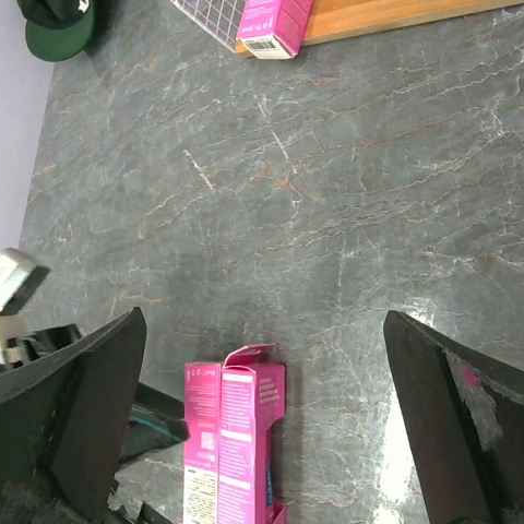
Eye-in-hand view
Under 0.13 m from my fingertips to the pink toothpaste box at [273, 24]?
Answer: no
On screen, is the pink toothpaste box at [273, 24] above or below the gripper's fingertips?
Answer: above
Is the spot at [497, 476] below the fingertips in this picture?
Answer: yes
